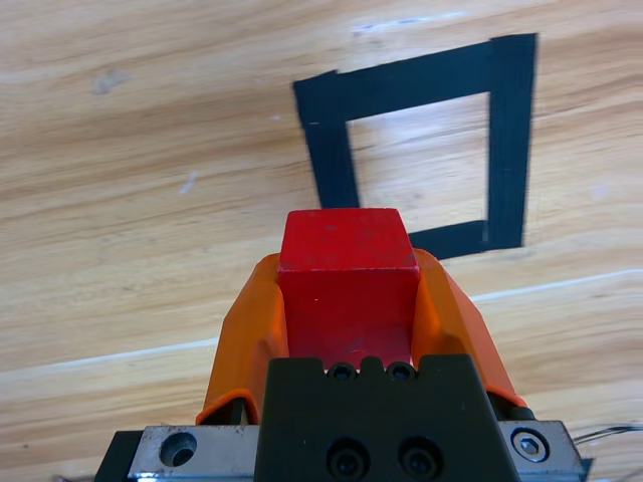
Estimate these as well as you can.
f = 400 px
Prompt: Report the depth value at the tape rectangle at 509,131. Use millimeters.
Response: 179 millimeters

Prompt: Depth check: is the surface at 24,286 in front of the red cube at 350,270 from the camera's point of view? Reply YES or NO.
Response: NO

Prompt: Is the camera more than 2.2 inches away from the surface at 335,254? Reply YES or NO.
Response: YES

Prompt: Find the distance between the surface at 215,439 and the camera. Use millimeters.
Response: 75 millimeters

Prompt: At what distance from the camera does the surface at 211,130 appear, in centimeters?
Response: 17.6 centimeters

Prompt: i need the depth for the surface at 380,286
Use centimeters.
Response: 11.2 centimeters

